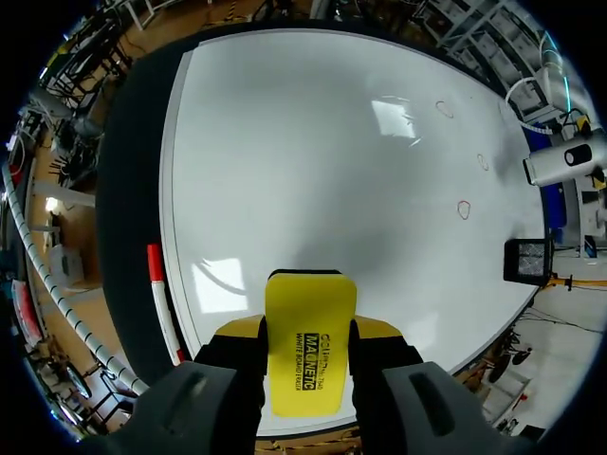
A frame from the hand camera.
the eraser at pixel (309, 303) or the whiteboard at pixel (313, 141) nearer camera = eraser
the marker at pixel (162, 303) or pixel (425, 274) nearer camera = marker at pixel (162, 303)
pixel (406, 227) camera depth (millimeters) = 194
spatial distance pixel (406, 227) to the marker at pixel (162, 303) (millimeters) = 268
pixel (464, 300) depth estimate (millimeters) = 205
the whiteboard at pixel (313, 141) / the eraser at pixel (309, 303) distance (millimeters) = 154
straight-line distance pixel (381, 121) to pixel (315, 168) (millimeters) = 105
